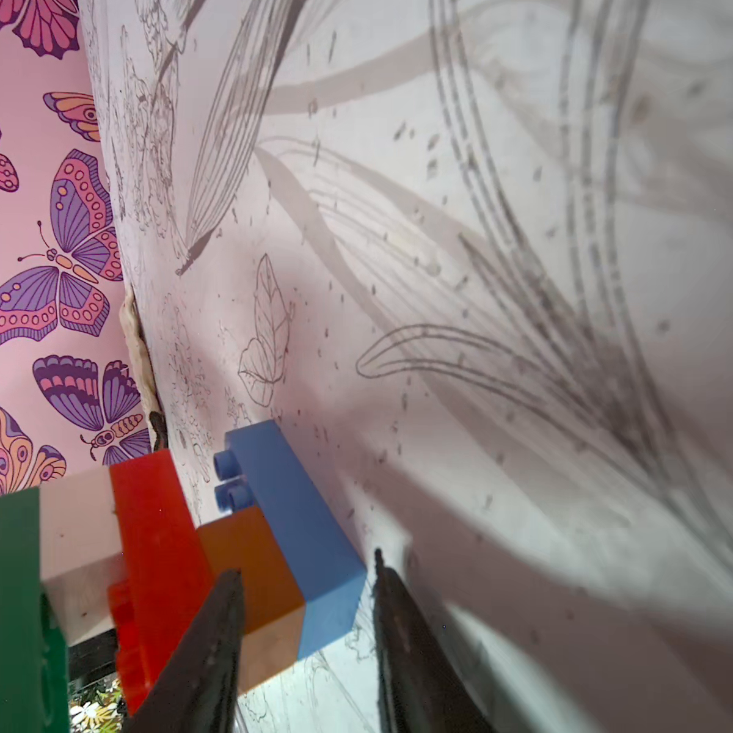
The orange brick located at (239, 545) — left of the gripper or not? yes
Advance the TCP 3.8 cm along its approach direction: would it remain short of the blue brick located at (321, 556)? no
